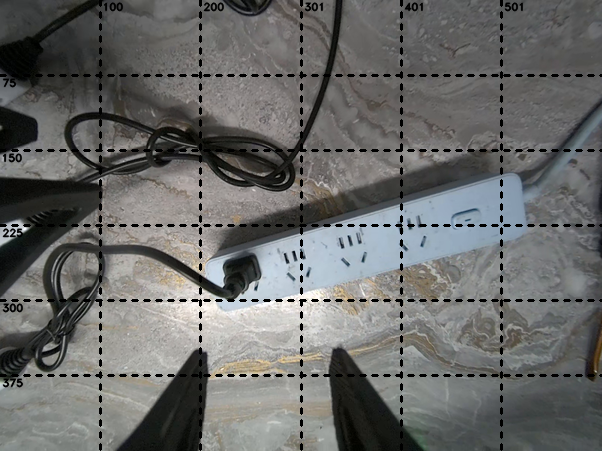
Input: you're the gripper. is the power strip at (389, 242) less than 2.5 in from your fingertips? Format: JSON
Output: {"estimate": false}
